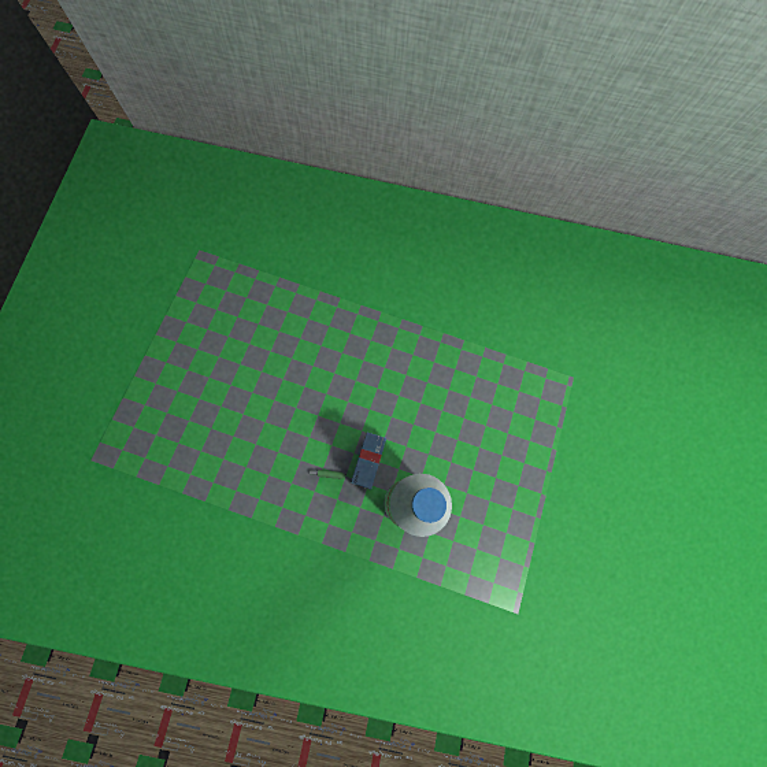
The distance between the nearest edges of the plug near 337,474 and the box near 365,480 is 9mm.
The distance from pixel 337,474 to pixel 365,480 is 40mm.
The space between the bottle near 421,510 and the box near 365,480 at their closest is 20mm.
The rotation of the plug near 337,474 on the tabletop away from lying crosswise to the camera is 6 deg.
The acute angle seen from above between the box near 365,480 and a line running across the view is 73 deg.
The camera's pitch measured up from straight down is 15 deg.
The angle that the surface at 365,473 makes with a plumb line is 90 deg.
